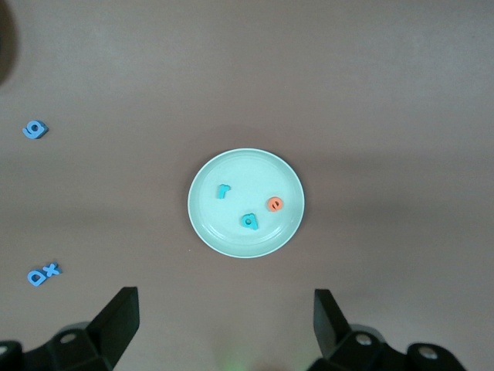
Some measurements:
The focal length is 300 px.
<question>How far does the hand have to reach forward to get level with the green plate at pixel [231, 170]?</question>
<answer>14.0 inches</answer>
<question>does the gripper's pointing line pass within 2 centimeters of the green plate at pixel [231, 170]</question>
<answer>no</answer>
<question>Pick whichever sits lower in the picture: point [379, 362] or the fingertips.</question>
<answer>point [379, 362]</answer>
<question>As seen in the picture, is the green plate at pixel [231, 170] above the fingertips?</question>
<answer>yes</answer>
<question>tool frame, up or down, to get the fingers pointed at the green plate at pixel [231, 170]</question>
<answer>up</answer>
